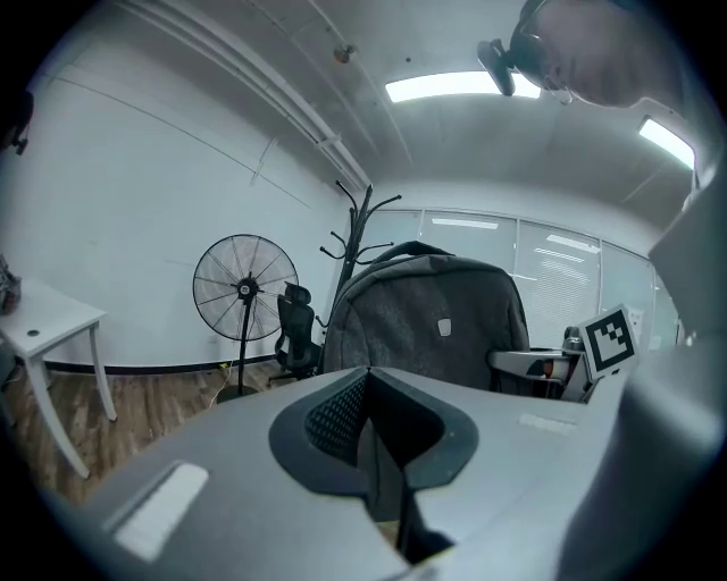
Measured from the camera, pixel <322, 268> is 7.8 feet away.
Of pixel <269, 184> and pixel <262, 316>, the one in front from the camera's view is pixel <262, 316>.
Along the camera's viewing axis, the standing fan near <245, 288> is 3.4 feet out.
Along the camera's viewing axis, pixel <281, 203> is 5.5 feet out.
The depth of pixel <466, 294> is 0.7 feet.
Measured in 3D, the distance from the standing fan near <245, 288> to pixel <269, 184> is 4.0 feet.
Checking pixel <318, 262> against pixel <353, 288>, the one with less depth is pixel <353, 288>.
